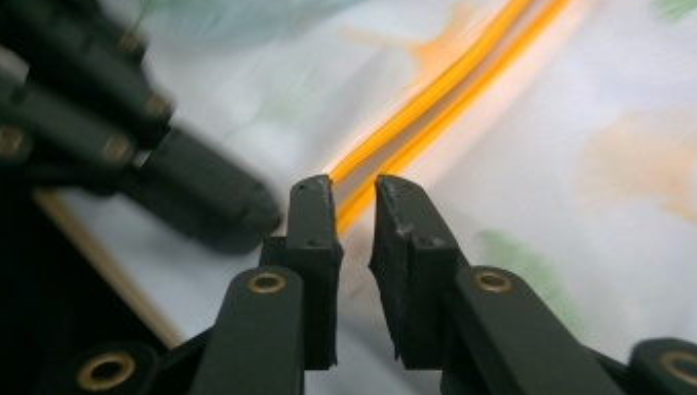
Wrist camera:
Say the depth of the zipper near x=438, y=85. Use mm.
167
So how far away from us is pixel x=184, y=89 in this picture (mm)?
180
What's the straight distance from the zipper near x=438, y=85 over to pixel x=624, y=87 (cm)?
6.3
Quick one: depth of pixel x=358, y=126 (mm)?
162
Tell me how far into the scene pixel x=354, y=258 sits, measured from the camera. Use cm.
13.4
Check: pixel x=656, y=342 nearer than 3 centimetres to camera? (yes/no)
No.
